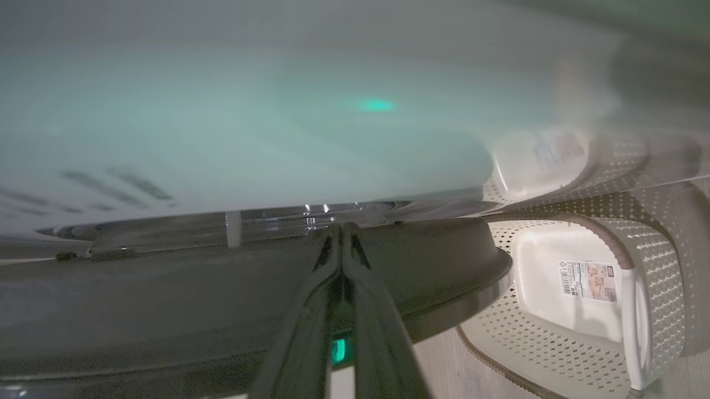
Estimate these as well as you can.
Query: Checking: how far is the basket located at (x=559, y=333) from my camera right now?
Result: Roughly 432 mm.
Query: Tell which is farther away: the point at (x=552, y=364) or the point at (x=502, y=315).
Result: The point at (x=502, y=315), by depth.
Query: How much farther than the point at (x=617, y=326) is the point at (x=532, y=274) from the camera?
Result: My estimate is 144 mm.
Query: Check: the point at (x=556, y=356) nearer than 900 mm to camera? Write 1 for yes and 0 for no.
Result: 1
Query: What is the distance between the camera and the point at (x=596, y=312)?
Result: Around 385 mm.
Query: distance from camera to the point at (x=556, y=267)?
Result: I'd say 445 mm.
Query: Distance, the basket located at (x=559, y=333) to the point at (x=556, y=356)?
Result: It comes to 48 mm.
